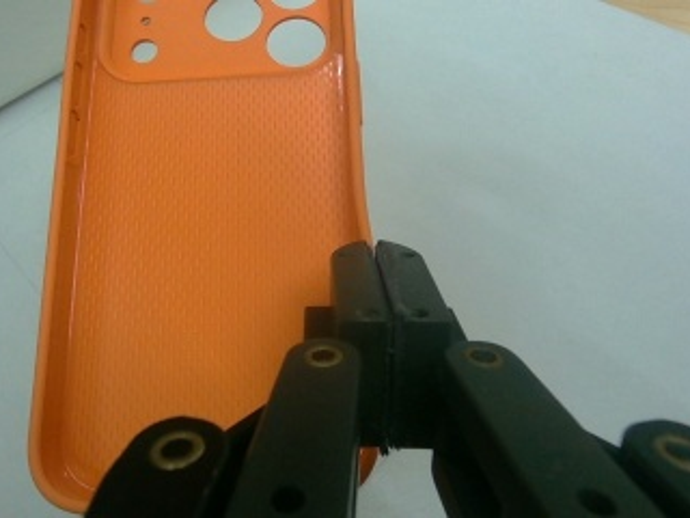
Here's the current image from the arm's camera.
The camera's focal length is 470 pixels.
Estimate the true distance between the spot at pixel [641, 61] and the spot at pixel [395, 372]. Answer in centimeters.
31.8cm
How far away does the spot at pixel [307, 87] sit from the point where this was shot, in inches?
6.4in
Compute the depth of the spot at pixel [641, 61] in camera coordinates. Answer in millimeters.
301mm
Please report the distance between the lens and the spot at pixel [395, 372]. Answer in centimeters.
8.1cm
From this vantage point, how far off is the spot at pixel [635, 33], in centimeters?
31.4cm
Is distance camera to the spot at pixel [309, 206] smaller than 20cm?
yes
